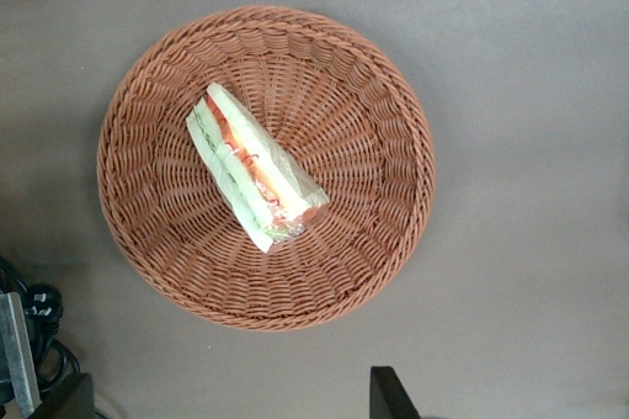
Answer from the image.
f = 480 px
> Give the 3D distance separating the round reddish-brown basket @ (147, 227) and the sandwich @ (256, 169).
5.8in
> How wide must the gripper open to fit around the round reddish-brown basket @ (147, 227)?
11.4in
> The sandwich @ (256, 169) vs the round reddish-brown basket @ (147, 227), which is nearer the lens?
the sandwich
